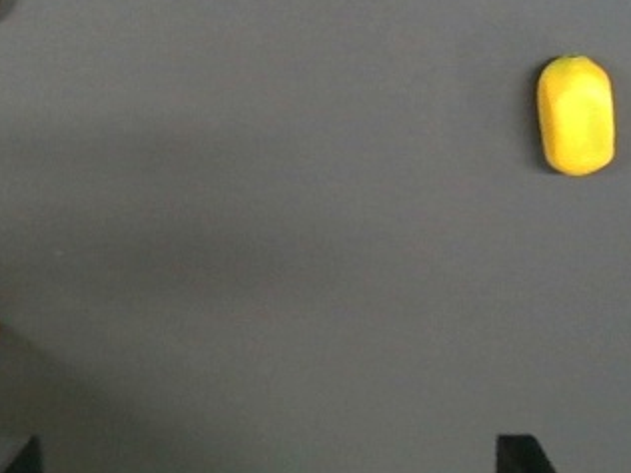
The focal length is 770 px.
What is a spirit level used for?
It is used to check whether a surface is perfectly horizontal or vertical.

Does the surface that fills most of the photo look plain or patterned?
Plain, with soft shadows

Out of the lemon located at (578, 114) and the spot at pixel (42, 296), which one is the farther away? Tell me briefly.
Probably the spot at pixel (42, 296).

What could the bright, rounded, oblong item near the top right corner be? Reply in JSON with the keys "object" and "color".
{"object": "fruit-like item, possibly a toy fruit", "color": "yellow"}

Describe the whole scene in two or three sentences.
A single rounded, oblong yellow object lies near the top right of a plain gray surface. The rest of the surface is mostly empty, with soft shadows on the left. Dark gripper tips poke into view along the bottom edge.

